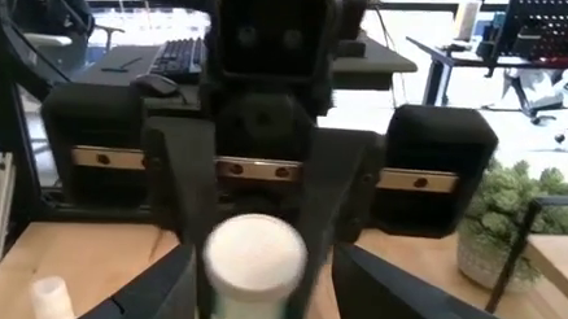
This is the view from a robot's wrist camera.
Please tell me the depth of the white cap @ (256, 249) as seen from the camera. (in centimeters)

approximately 12.0 centimeters

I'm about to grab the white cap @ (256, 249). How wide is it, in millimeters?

approximately 28 millimeters

